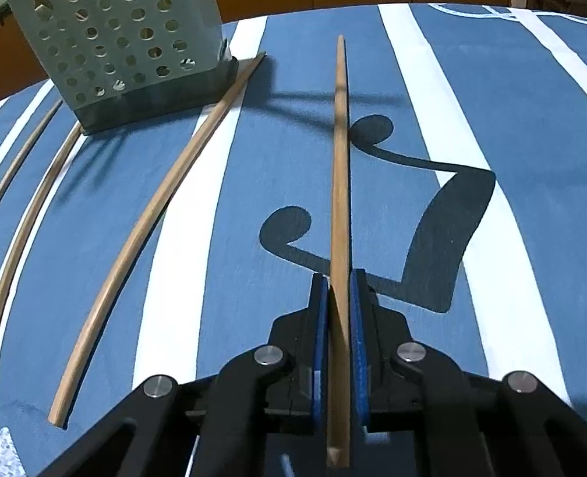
- the point at x=581, y=366 vs the point at x=276, y=158 closest: the point at x=581, y=366
- viewer distance to the point at x=37, y=120: 28.6 centimeters
- closer to viewer the point at x=568, y=6 vs the point at x=200, y=7: the point at x=200, y=7
- the point at x=295, y=81 depth from viewpoint: 22.0 centimeters
- the point at x=577, y=41 camera range: 20.8 centimeters
- direct distance the point at x=577, y=41–the point at x=568, y=6: 82.1 centimeters
